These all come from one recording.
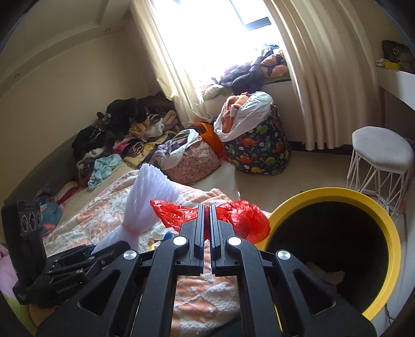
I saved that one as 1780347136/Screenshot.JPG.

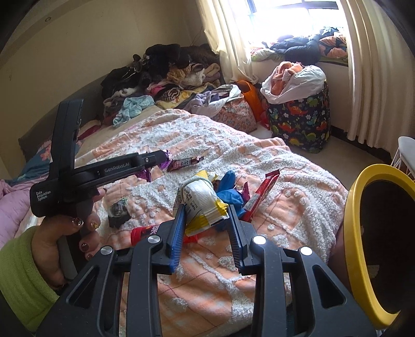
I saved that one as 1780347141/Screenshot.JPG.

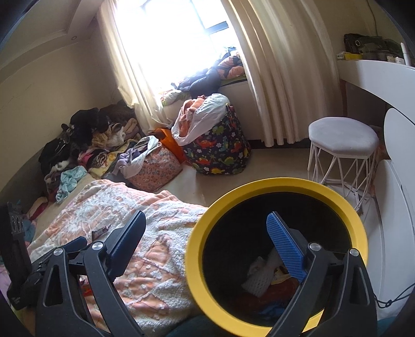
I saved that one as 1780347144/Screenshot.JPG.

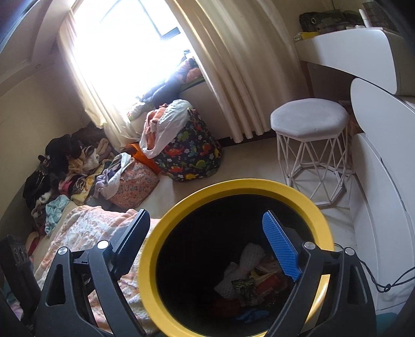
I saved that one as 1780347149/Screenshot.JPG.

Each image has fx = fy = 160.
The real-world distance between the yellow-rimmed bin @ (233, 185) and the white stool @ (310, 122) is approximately 0.42 meters.
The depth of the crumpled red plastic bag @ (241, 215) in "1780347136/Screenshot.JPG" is 0.13 meters.
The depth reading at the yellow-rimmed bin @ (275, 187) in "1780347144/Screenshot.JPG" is 0.28 meters.
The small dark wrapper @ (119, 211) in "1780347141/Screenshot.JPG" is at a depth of 0.24 meters.
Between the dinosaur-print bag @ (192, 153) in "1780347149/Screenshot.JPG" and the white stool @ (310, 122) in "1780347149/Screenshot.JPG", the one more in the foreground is the white stool.
